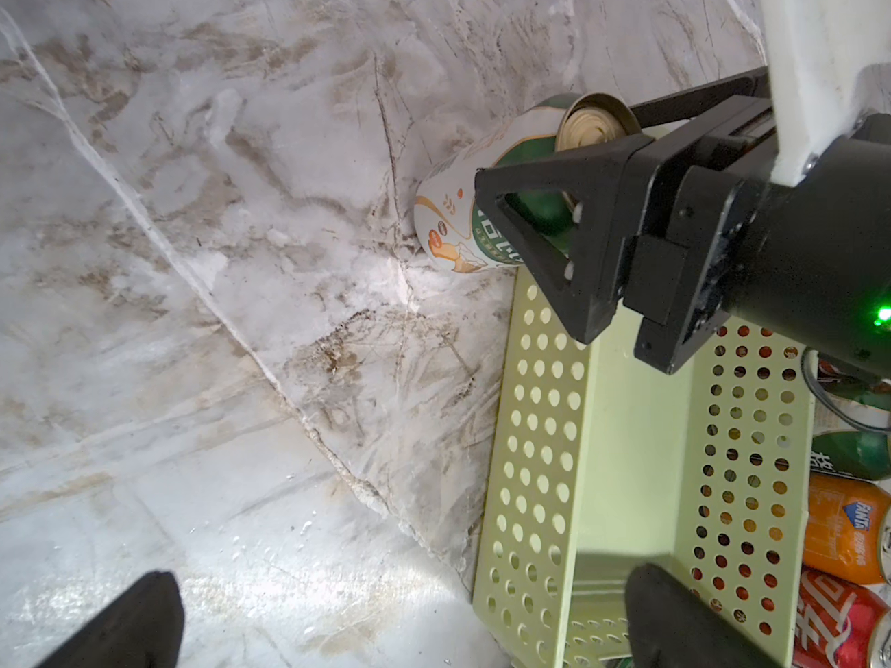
(1) need to line up on the red can seen at (850, 634), how much each way
Answer in a sentence.
Solution: The sideways and vertical offset from the gripper's axis to the red can seen at (850, 634) is 285 millimeters right and 204 millimeters down.
(2) Which way should the end effector shift to line up with the orange can seen at (859, 542), left or right? Answer in a sentence.
Solution: Compared with the jaws, the orange can seen at (859, 542) is off to the right.
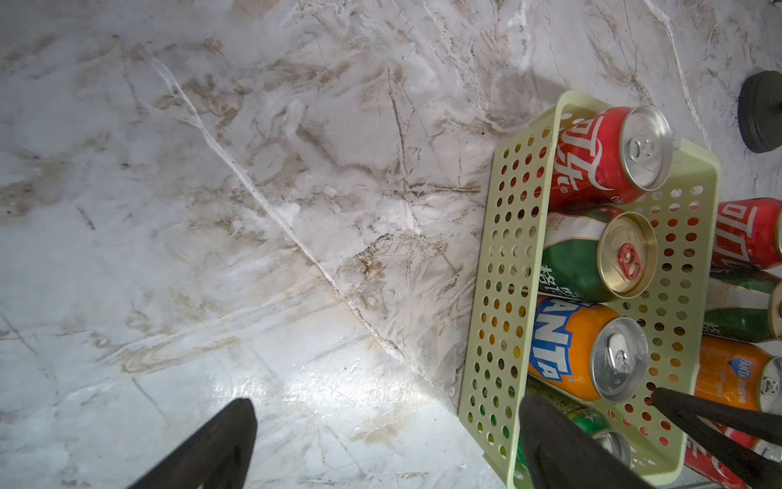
(3) need to line up on the pale green basket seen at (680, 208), how much each way
Answer in a sentence.
Solution: The sideways and vertical offset from the gripper's axis to the pale green basket is 297 millimeters right and 3 millimeters up.
(4) Which way should the end effector shift to line up with the orange can seen at (590, 349), left or right? Answer in a sentence.
Solution: Compared with the jaws, the orange can seen at (590, 349) is off to the right.
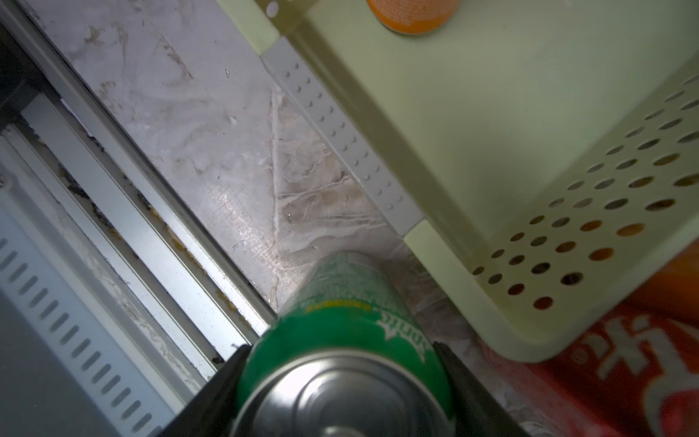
(5) need to line up on the pale green basket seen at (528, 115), how much each way
Answer in a sentence.
Solution: The sideways and vertical offset from the gripper's axis to the pale green basket is 123 millimeters right and 71 millimeters up.
(6) Which way should the end effector shift to line up with the orange can seen at (411, 17), left or right? Answer in a sentence.
Solution: Compared with the jaws, the orange can seen at (411, 17) is off to the right.
